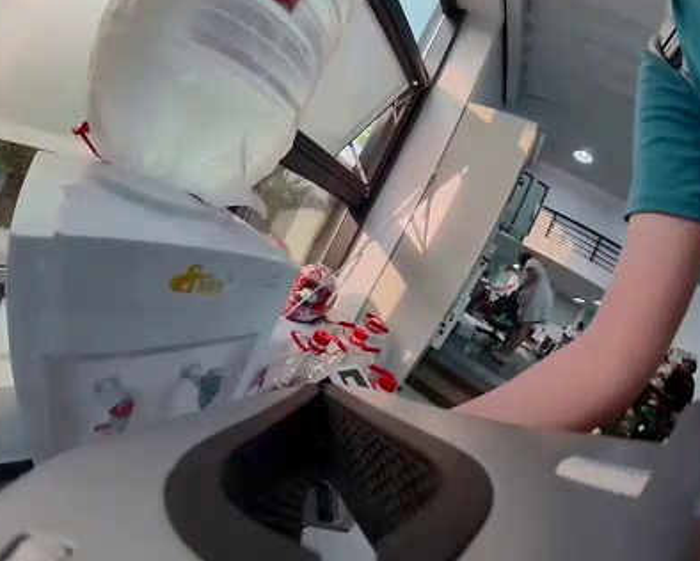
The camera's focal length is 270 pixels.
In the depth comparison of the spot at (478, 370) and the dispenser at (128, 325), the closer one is the dispenser at (128, 325).
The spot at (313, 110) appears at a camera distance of 1.03 meters.
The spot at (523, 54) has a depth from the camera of 1.62 meters.
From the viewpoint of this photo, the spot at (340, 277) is 1.62 meters away.
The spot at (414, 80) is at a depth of 1.34 meters.
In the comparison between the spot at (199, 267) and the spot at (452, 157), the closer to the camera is the spot at (199, 267).
